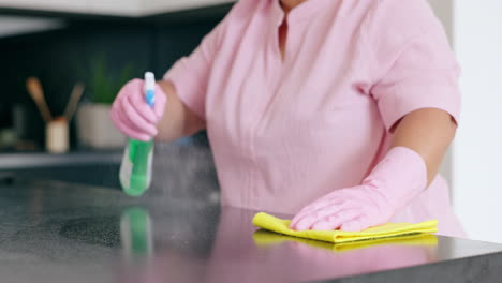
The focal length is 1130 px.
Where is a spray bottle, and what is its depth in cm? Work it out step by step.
Pixel: (138, 153)
Endpoints: (132, 195), (151, 73)
Size in the image = √((151 − 132)² + (195 − 73)²) = 123 px
Physical size ≈ 24.0 cm
Distance = focal length × physical size / size in the image = 1130 × 24.0 / 123 = 220.5 cm
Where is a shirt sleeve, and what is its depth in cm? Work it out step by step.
Pixel: (195, 72)
Endpoints: (183, 103), (223, 20)
Size in the image = √((223 − 183)² + (103 − 20)²) = 92 px
Physical size ≈ 19.5 cm
Distance = focal length × physical size / size in the image = 1130 × 19.5 / 92 = 239.5 cm
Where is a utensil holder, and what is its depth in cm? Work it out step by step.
Pixel: (57, 136)
Endpoints: (57, 152), (58, 118)
Size in the image = √((58 − 57)² + (152 − 118)²) = 34 px
Physical size ≈ 12.2 cm
Distance = focal length × physical size / size in the image = 1130 × 12.2 / 34 = 405.5 cm
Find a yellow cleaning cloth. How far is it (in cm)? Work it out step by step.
Pixel: (341, 234)
Endpoints: (253, 223), (433, 232)
Size in the image = √((433 − 253)² + (232 − 223)²) = 180 px
Physical size ≈ 27.5 cm
Distance = focal length × physical size / size in the image = 1130 × 27.5 / 180 = 172.6 cm
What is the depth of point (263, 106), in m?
2.197
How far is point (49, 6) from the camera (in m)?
3.725
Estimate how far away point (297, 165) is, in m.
2.150
